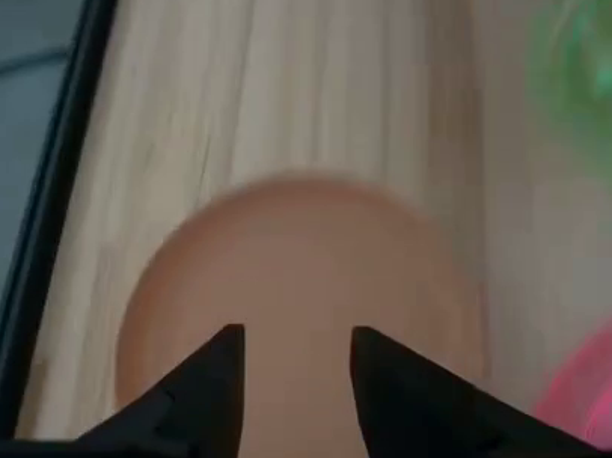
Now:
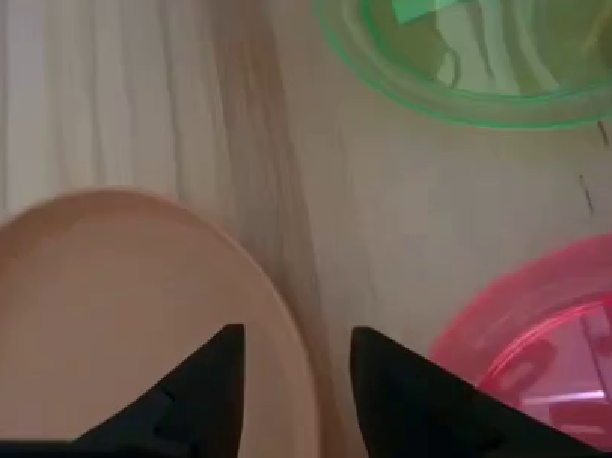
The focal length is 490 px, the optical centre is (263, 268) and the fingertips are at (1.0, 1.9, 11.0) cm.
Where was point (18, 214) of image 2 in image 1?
[239, 188]
